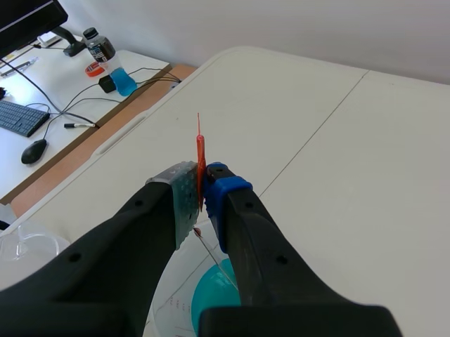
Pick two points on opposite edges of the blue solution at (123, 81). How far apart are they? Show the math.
Actual span ~ 6.0 cm
Edge pixels: (116, 88), (129, 76)
Span in pixels = sqrt((129 - 116)**2 + (88 - 76)**2) = 18 px
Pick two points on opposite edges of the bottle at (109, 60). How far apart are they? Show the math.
Actual span ~ 6.1 cm
Edge pixels: (101, 66), (117, 55)
Span in pixels = sqrt((117 - 101)**2 + (66 - 55)**2) = 19 px
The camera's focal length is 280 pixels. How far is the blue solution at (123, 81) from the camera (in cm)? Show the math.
Depth = focal length * actual span / span in pixels = 280 * 6.0 / 18 = 93.3 cm
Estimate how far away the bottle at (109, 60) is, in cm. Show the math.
Depth = focal length * actual span / span in pixels = 280 * 6.1 / 19 = 89.9 cm
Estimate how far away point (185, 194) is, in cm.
11.4
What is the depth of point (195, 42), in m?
0.836
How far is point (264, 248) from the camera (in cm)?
6.9
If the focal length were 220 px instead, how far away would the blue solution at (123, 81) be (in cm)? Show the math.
Depth = focal length * actual span / span in pixels = 220 * 6.0 / 18 = 73.3 cm
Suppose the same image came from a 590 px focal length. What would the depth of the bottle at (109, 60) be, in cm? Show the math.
Depth = focal length * actual span / span in pixels = 590 * 6.1 / 19 = 189.4 cm
